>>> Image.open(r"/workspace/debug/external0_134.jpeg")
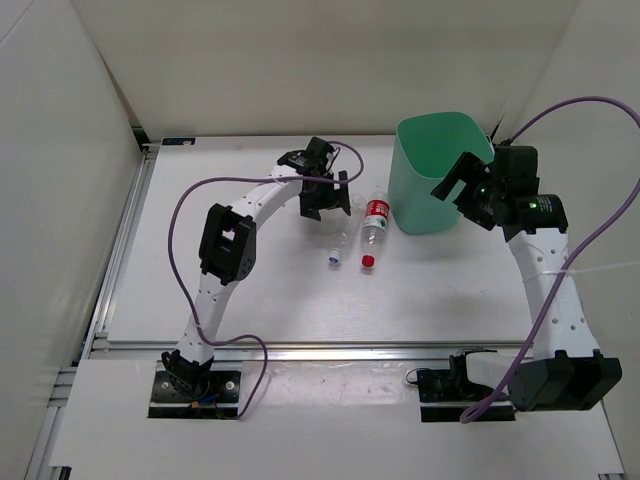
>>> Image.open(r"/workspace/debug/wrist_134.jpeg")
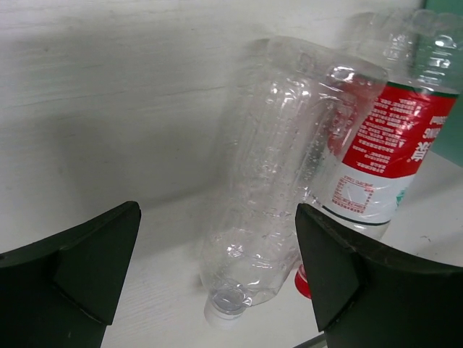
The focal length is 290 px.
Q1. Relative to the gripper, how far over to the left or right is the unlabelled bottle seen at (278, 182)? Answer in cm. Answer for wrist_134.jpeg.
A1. It comes to 4.7 cm right.

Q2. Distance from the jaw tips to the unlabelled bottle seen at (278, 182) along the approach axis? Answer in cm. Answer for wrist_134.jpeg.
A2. That'd be 5.7 cm.

